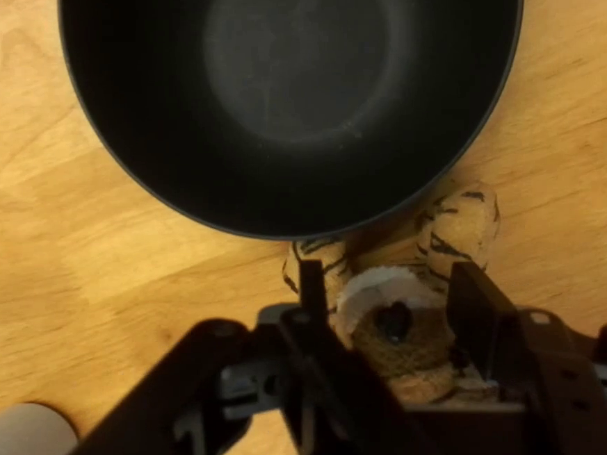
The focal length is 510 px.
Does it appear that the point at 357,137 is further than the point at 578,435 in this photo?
Yes

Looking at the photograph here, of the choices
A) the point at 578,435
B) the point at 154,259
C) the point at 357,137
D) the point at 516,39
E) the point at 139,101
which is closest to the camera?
the point at 578,435

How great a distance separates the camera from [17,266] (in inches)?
11.15

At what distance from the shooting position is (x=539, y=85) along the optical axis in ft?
0.814

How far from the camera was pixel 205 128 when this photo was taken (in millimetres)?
251

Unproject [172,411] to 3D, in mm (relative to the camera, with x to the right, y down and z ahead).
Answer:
(-24, 33, 91)

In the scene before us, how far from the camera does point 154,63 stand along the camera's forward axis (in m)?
0.238

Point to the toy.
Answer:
[403, 343]

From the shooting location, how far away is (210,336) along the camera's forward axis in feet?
0.375

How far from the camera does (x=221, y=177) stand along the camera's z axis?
23.7 centimetres

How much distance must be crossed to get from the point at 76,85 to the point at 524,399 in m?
0.186

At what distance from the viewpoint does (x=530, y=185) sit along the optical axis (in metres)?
0.256

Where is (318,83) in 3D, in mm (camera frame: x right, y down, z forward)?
(7, -71, 252)

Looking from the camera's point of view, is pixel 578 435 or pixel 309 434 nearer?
pixel 578 435

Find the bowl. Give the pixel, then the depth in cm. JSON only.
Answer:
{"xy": [292, 187], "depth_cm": 24.2}

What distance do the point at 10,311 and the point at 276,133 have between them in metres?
0.184

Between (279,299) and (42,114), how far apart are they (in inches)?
6.25

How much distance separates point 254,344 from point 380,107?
0.161 metres

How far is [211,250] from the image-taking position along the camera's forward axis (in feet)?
0.897
